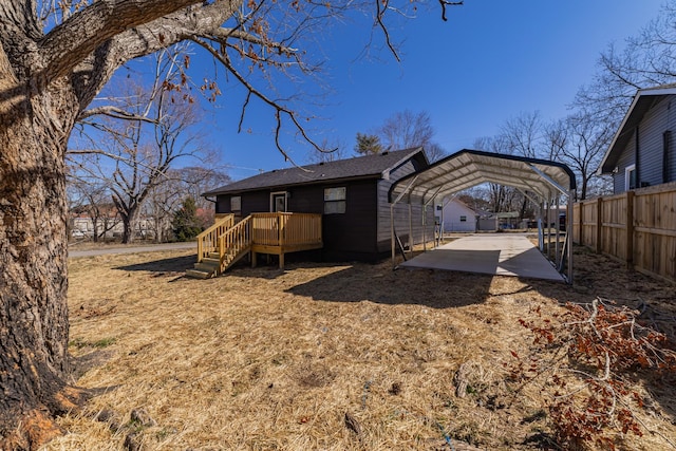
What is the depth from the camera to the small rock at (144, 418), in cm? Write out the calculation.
Edge pixels: (130, 413), (156, 423)
True size parallel to the image plane ≈ 20.8 cm
Size in the image = sqrt((156 - 130)^2 + (423 - 413)^2) = 28 px
Focal length ≈ 270 px
Distance = focal length * true size / size in the image = 270 * 20.8 / 28 = 200.6 cm
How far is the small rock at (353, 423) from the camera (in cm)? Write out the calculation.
Edge pixels: (344, 414), (360, 433)
True size parallel to the image plane ≈ 18.3 cm
Size in the image = sqrt((360 - 344)^2 + (433 - 414)^2) = 25 px
Distance = focal length * true size / size in the image = 270 * 18.3 / 25 = 197.6 cm
